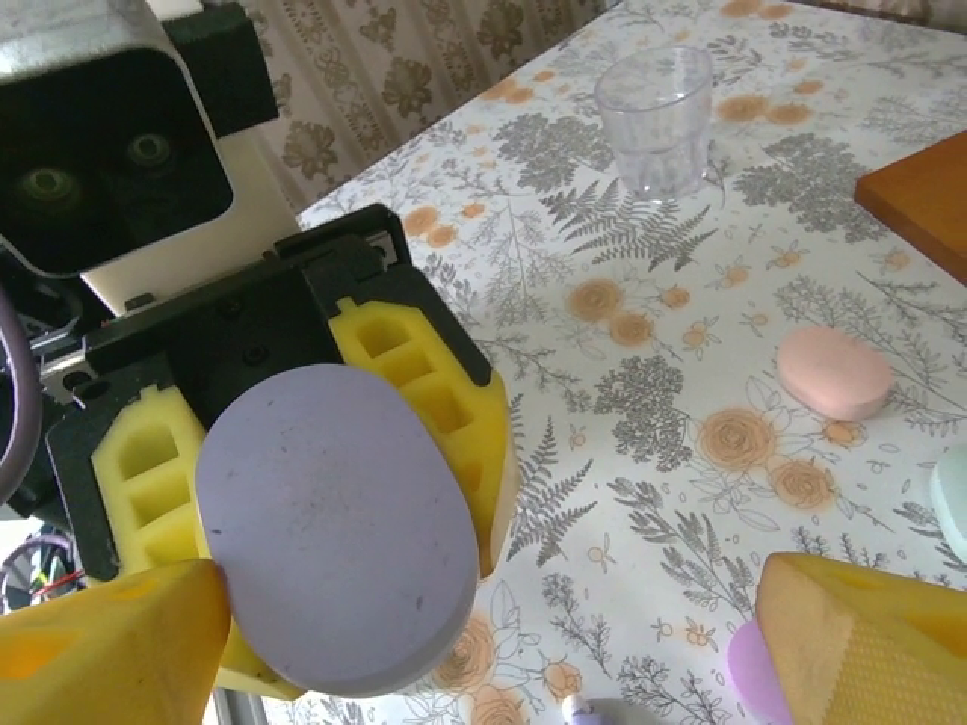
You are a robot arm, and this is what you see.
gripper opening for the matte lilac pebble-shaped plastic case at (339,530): 4.0 cm.
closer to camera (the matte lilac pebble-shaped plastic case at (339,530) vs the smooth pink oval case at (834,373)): The matte lilac pebble-shaped plastic case.
